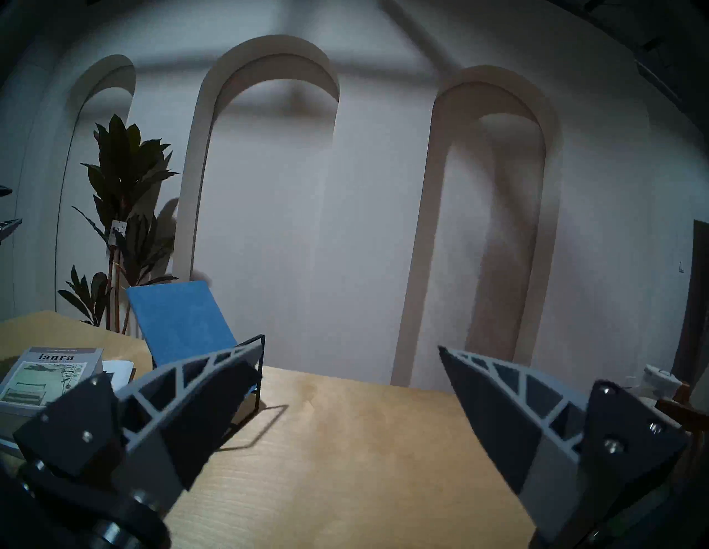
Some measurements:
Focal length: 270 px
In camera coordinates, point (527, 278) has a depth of 158 centimeters.
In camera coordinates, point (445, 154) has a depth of 154 centimeters.
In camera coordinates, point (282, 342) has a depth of 163 centimeters.
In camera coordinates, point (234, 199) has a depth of 158 centimeters.
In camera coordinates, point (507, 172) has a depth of 154 centimeters.
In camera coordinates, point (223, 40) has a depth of 131 centimeters.
